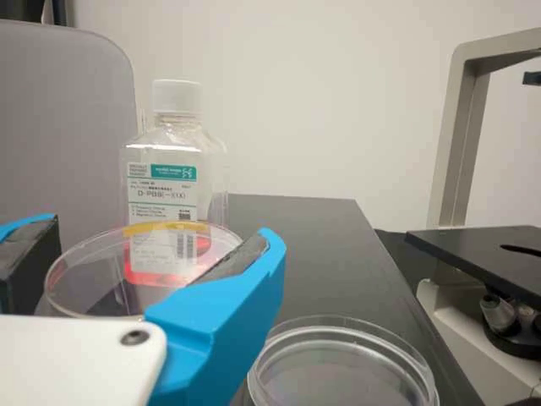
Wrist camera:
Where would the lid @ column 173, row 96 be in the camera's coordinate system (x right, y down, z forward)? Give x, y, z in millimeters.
(-75, -81, 284)
